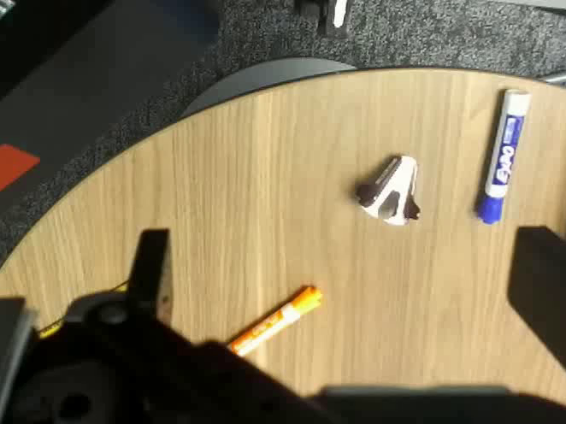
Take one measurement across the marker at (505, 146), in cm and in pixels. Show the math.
Real size ≈ 11.9 cm
Edges: (487, 224), (519, 91)
Apparent size = √((519 − 487)² + (224 − 91)²) = 137 px
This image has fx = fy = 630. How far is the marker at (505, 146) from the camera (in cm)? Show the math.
Distance from the camera = focal length × real size / apparent size = 630 × 11.9 / 137 = 54.7 cm
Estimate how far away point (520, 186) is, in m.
0.56
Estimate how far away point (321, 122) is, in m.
0.53
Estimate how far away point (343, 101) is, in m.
0.52
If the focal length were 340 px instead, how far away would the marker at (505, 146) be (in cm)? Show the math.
Distance from the camera = focal length × real size / apparent size = 340 × 11.9 / 137 = 29.5 cm
